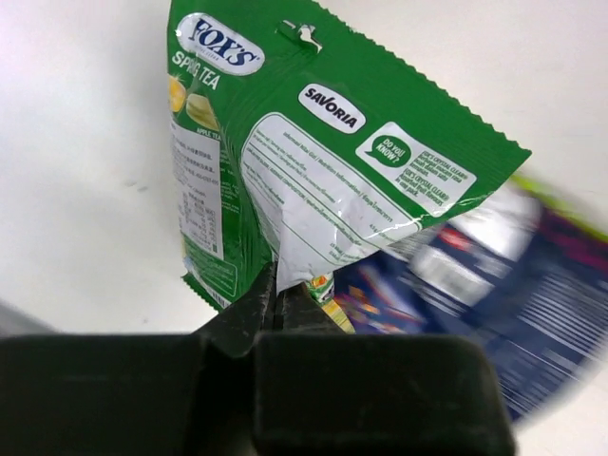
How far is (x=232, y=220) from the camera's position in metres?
0.145

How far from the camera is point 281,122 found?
112 millimetres

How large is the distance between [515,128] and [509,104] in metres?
0.016

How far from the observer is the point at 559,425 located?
326mm

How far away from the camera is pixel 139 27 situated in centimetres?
21.0

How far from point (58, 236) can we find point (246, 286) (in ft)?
0.580

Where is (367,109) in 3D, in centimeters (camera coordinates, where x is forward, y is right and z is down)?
(10.8, 2.0, -3.5)

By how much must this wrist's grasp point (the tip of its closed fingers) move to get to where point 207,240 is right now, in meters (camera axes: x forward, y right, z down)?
(0.010, -0.033, -0.013)

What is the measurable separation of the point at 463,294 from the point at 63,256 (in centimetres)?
26.5

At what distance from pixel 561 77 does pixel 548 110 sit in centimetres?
1.9

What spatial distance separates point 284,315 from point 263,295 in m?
0.016

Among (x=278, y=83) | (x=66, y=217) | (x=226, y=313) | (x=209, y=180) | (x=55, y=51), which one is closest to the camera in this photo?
(x=226, y=313)

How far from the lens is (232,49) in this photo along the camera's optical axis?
12.2 cm

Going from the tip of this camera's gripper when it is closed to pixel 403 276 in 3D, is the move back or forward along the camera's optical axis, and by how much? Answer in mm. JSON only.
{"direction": "forward", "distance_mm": 69}

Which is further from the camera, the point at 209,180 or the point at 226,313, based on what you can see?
the point at 209,180

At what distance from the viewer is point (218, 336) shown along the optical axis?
7.8 centimetres

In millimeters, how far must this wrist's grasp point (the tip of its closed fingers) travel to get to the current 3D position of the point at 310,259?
44

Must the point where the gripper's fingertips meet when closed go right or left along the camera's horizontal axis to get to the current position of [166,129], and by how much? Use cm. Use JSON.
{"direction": "left", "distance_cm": 7.5}

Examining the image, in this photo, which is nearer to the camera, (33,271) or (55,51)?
(55,51)

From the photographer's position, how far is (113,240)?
0.840 feet

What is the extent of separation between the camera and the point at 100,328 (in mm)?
281

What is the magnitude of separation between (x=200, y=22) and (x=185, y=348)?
0.123 metres

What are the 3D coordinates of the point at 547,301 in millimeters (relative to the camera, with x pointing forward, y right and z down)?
(212, 144, 40)

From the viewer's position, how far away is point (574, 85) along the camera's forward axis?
0.224 m

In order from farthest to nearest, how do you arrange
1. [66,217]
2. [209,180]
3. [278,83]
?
[66,217], [209,180], [278,83]

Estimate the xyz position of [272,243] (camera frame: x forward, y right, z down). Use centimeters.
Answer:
(11.7, -0.8, 0.4)

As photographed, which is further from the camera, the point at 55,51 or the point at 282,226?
the point at 55,51
